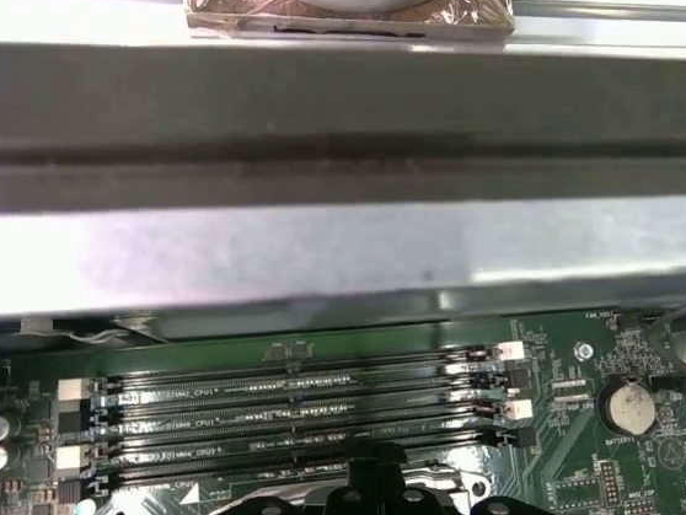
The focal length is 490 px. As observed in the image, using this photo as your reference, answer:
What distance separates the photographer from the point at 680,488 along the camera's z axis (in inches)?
7.52

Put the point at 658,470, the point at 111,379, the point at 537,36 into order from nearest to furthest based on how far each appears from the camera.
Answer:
the point at 111,379
the point at 658,470
the point at 537,36

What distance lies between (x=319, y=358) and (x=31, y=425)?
0.10 meters

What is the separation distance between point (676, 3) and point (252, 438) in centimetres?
30.5

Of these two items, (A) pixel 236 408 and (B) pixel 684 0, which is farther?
(B) pixel 684 0

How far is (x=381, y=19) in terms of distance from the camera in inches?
9.19

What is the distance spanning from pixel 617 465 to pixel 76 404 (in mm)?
200

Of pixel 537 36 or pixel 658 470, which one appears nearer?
pixel 658 470

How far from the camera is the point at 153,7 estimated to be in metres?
0.22

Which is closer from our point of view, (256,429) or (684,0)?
(256,429)

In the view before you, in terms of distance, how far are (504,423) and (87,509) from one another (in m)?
0.14

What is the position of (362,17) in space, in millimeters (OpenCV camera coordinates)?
(9, -113, 233)

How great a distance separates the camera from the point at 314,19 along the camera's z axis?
228 millimetres

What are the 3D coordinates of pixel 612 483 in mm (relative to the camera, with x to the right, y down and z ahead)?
(107, 89, 187)

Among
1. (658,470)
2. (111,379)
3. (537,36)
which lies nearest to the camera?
(111,379)

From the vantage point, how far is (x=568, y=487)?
0.604ft

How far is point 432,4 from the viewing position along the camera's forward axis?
0.779ft

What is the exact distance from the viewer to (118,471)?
159 millimetres

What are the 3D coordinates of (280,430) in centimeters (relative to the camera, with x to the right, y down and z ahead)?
(-2.2, 6.2, 17.2)

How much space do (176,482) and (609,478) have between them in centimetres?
16.5

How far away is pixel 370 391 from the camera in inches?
7.05

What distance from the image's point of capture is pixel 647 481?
0.622 feet

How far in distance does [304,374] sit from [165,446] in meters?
0.05
